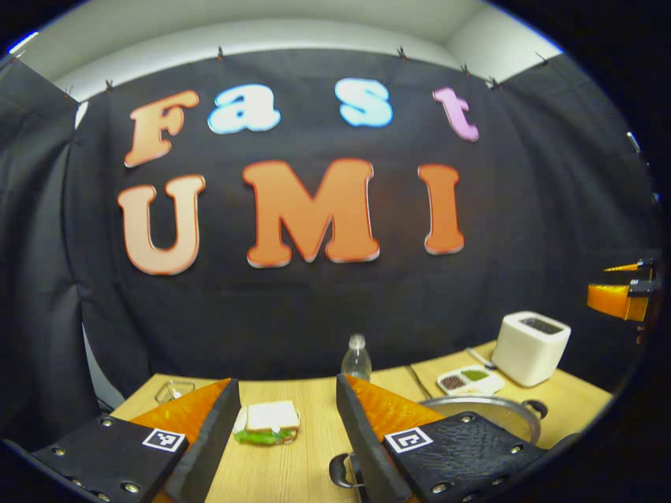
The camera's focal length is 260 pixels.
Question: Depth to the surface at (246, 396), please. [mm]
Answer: 462 mm

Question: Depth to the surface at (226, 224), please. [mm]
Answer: 617 mm

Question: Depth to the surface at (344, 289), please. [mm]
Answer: 653 mm

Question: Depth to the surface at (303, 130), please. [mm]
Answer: 645 mm

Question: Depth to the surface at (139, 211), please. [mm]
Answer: 573 mm

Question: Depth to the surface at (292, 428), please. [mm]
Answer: 328 mm

